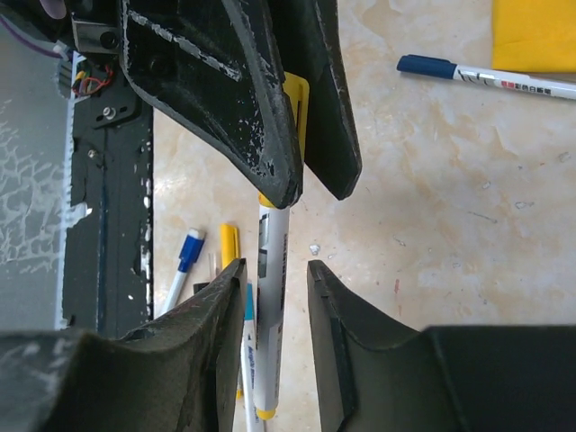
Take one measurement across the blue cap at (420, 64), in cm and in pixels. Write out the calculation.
Actual size ~ 4.0 cm
Endpoints: (398, 61), (453, 70)
Apparent size = sqrt((453 - 398)**2 + (70 - 61)**2) = 56 px
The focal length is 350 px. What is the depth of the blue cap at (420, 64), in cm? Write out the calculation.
Distance from the camera = focal length * actual size / apparent size = 350 * 4.0 / 56 = 25.0 cm
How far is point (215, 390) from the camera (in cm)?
7.4
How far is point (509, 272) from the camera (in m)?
0.23
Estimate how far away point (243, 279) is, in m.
0.13
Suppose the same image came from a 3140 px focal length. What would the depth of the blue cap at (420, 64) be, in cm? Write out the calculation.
Distance from the camera = focal length * actual size / apparent size = 3140 * 4.0 / 56 = 224.3 cm
